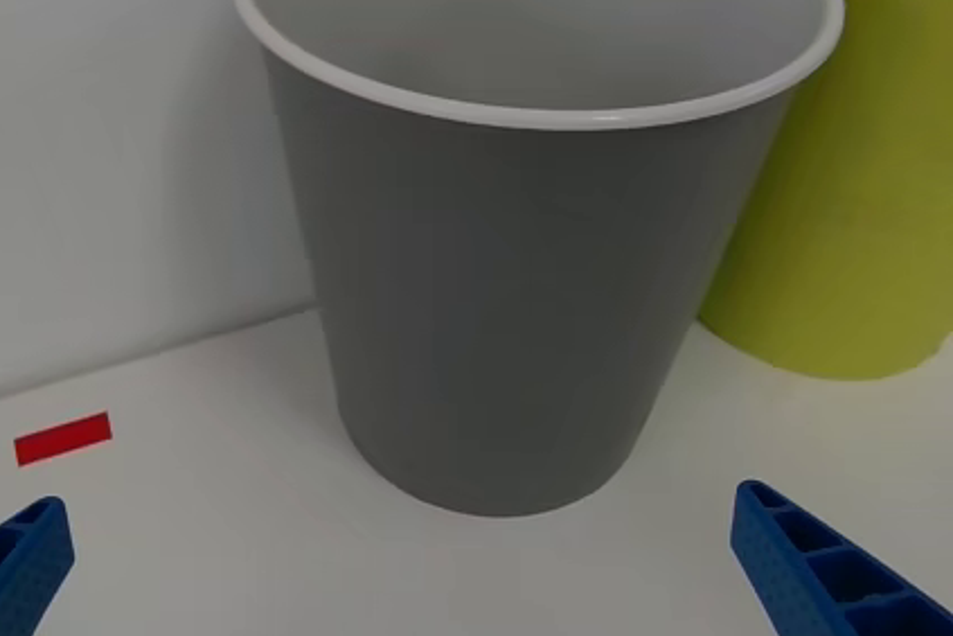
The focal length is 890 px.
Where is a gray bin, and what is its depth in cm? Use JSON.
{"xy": [526, 240], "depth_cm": 27.7}
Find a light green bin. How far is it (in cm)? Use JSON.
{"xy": [864, 195], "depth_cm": 38.2}
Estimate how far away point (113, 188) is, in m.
0.417
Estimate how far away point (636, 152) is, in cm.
24.9
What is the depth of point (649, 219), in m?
0.278
